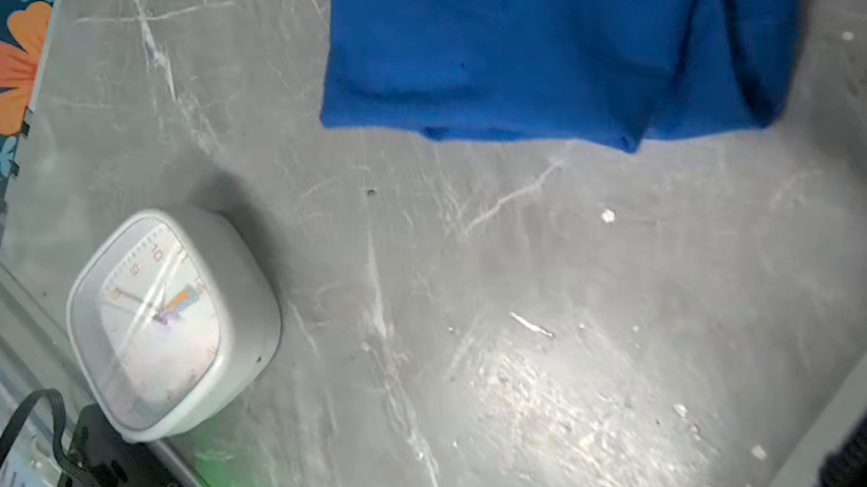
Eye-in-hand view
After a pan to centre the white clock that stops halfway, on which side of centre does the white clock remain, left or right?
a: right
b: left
b
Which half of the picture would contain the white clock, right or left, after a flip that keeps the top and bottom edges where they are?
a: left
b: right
b
